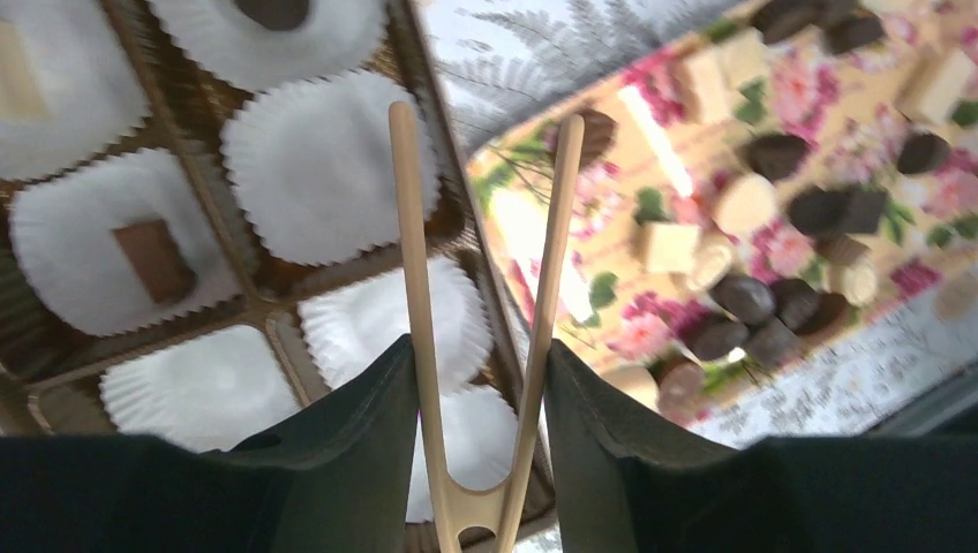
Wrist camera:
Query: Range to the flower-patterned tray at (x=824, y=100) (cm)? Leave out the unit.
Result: 27.5
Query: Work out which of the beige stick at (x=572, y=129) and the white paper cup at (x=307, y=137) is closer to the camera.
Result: beige stick
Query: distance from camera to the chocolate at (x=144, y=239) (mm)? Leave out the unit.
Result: 209
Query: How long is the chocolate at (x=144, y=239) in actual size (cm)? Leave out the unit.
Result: 3.6
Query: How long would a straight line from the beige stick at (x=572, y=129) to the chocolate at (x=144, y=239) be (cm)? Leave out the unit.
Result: 19.0
